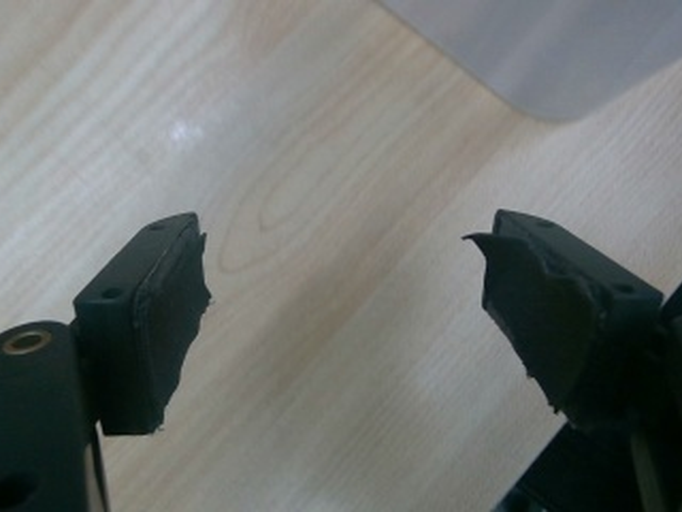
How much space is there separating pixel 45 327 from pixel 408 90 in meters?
0.150

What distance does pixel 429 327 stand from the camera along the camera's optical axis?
17.3cm

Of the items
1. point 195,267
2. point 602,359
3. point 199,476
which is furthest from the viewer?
point 199,476

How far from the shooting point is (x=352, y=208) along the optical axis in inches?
6.90

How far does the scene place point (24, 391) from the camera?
2.34 inches

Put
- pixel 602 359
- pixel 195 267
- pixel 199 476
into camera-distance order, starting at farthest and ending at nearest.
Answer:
pixel 199 476 → pixel 195 267 → pixel 602 359

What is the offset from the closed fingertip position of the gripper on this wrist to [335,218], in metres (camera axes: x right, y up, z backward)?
(-0.001, 0.009, -0.067)

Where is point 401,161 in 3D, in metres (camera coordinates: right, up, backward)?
(0.023, 0.036, -0.177)

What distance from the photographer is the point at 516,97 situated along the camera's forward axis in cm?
18.0

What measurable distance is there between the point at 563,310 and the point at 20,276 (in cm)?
18.2

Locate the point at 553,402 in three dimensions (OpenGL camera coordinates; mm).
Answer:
(37, -26, -84)

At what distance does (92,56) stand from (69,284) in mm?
90

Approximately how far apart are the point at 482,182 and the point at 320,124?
65 millimetres

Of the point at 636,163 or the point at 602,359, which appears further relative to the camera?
the point at 636,163

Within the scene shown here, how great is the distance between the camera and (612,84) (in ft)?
0.599

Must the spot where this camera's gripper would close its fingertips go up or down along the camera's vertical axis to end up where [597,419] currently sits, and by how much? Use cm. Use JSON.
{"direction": "down", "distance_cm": 3.2}

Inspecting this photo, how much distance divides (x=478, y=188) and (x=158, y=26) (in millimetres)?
140

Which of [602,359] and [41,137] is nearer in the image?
[602,359]

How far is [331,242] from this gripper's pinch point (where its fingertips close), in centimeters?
6.6

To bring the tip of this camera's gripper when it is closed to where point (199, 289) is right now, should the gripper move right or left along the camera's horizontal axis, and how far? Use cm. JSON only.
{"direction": "left", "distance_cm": 3.1}

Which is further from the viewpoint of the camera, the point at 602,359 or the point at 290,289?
the point at 290,289

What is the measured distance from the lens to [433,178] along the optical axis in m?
0.177

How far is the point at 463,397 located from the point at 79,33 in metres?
0.204

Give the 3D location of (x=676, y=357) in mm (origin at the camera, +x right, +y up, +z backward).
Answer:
(47, -14, -68)

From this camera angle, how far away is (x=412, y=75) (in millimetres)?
180

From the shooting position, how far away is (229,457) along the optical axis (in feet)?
0.548

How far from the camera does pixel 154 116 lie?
6.90 inches
